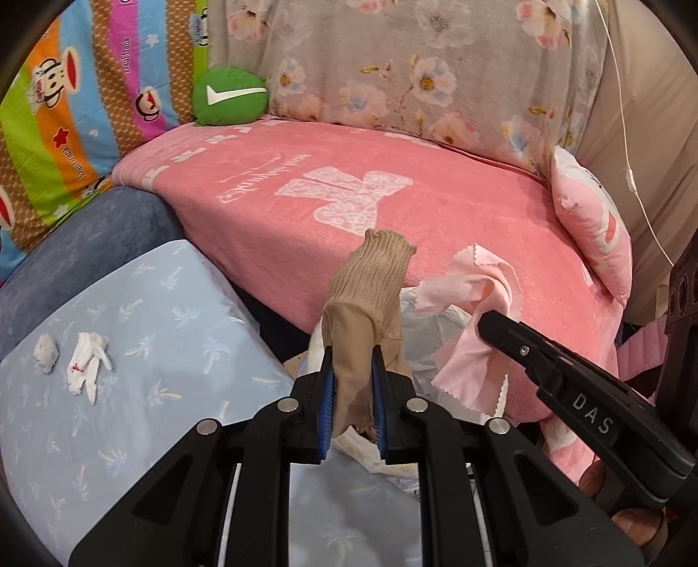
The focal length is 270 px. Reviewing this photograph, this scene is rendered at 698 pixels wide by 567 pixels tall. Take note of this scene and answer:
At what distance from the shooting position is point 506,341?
0.119 m

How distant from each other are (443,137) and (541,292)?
2.213 feet

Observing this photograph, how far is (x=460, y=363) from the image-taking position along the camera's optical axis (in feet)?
0.473

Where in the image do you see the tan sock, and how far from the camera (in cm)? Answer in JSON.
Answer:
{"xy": [371, 284], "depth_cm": 11.4}

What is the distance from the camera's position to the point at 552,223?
53.3 cm

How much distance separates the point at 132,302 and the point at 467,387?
1.511 feet

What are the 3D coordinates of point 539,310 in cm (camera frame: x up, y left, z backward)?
(-3.9, -28.4, -34.4)

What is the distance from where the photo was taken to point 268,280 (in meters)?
0.519

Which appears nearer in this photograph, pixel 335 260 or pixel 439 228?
pixel 335 260

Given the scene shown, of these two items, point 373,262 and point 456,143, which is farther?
point 456,143

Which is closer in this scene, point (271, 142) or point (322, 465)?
point (322, 465)

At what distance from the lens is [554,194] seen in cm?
50.8

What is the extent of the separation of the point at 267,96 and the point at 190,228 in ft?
2.537

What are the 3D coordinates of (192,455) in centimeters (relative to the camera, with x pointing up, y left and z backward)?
(-4.3, 4.1, -4.8)

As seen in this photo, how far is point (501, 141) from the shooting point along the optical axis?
27.24 inches

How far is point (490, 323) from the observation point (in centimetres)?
13.2

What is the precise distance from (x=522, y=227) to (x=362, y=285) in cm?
53.4

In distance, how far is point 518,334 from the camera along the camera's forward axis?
0.114 m
